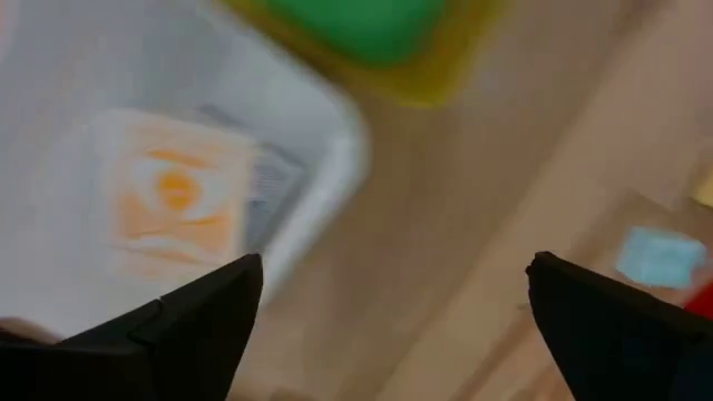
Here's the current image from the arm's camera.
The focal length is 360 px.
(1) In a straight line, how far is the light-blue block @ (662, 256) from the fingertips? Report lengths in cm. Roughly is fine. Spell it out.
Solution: twenty centimetres
